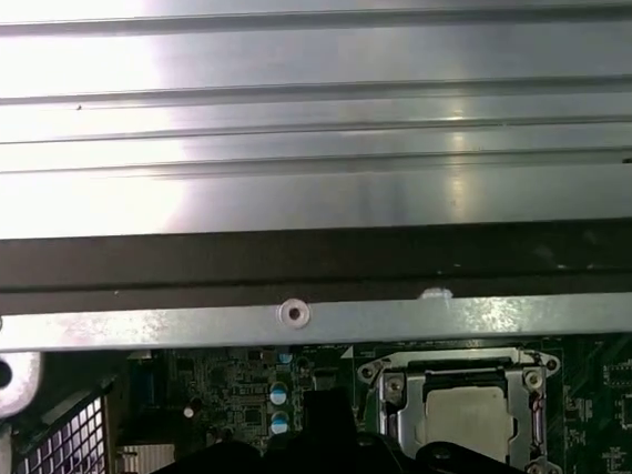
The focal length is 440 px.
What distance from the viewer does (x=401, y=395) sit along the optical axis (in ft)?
0.718

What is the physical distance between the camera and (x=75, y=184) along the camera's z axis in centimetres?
24.3

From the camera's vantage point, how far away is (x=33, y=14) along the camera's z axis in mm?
229

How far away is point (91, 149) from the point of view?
0.241m

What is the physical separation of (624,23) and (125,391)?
1.074 ft

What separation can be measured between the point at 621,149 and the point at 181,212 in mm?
258

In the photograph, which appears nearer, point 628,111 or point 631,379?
point 631,379

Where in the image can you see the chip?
(469,420)

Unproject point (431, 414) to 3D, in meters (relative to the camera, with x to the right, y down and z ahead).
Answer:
(0.057, 0.087, 0.216)

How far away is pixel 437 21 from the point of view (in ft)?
0.802

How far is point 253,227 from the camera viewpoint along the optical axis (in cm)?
24.9

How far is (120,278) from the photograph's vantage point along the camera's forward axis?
69mm

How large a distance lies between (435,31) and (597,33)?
92 millimetres

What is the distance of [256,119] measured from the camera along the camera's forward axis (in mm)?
245

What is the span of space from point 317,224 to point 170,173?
0.088m

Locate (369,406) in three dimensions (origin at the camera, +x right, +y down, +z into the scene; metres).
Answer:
(0.027, 0.085, 0.222)

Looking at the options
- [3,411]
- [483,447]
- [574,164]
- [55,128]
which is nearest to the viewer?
[3,411]
